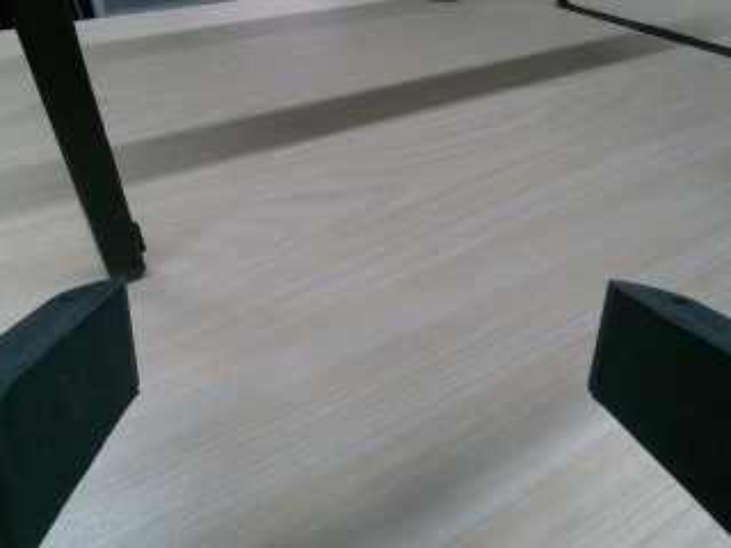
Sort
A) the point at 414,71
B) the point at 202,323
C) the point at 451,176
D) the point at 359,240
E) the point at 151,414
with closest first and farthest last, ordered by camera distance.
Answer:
the point at 151,414
the point at 202,323
the point at 359,240
the point at 451,176
the point at 414,71

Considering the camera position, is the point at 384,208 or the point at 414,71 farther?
the point at 414,71

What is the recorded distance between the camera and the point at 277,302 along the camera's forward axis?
0.16 meters

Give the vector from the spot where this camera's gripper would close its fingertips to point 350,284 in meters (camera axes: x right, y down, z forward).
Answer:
(-0.004, -0.004, 0.056)

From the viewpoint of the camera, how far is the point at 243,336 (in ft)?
0.49

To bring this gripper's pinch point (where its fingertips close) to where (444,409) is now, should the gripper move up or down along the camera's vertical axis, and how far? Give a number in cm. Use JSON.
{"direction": "down", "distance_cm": 2.9}

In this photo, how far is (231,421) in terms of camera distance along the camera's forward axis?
12.8cm

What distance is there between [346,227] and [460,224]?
1.77 inches

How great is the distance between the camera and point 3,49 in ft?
1.01

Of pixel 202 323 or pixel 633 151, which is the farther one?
pixel 633 151

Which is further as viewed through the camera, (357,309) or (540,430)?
(357,309)

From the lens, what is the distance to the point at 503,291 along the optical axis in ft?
0.57

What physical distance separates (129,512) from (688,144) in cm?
28.8

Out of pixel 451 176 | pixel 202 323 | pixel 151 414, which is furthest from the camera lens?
pixel 451 176

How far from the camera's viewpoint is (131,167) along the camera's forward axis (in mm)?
214

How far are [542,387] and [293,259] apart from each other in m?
0.09

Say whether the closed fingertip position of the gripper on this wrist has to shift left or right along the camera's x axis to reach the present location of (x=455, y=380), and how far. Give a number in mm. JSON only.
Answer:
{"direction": "right", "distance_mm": 26}

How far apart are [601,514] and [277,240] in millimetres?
129

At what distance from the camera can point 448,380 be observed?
0.475 feet

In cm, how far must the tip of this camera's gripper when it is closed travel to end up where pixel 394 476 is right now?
4.3

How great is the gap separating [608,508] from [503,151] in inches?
6.55

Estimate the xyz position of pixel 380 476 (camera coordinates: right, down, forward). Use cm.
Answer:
(0.3, 4.9, 12.1)

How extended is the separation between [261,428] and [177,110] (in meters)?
0.20

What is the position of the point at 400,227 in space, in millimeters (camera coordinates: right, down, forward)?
(13, -18, 196)

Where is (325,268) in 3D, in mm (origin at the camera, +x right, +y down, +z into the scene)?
(-14, -2, 175)

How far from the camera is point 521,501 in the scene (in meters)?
0.12

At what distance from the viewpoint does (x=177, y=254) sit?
0.17 meters
